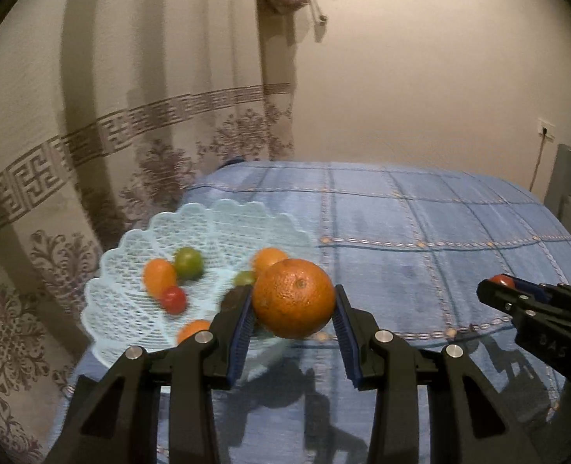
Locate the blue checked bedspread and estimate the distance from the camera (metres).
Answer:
(411, 226), 0.307 metres

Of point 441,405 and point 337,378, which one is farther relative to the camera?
point 337,378

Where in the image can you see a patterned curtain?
[80, 140]

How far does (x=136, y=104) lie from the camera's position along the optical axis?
1.017 feet

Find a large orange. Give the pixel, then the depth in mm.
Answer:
(293,297), 97 mm

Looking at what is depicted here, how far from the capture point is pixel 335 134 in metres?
1.06

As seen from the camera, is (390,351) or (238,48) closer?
(390,351)

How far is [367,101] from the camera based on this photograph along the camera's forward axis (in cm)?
94.1

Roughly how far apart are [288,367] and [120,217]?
0.891 ft

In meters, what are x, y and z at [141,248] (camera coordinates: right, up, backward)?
(-0.164, -0.018, -0.237)

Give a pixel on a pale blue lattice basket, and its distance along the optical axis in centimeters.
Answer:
(126, 308), 19.0 centimeters

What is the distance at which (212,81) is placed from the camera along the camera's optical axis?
1.589ft

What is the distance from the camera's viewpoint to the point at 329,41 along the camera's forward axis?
2.674ft

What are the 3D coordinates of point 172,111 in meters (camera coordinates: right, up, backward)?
(-0.200, 0.212, -0.351)

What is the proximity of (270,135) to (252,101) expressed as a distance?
430 millimetres

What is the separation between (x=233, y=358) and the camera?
7.3 centimetres

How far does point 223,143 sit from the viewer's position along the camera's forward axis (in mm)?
578

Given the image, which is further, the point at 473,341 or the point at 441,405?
the point at 473,341

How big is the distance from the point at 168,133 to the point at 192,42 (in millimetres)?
193

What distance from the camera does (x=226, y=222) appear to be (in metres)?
0.27

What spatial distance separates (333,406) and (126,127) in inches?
14.14
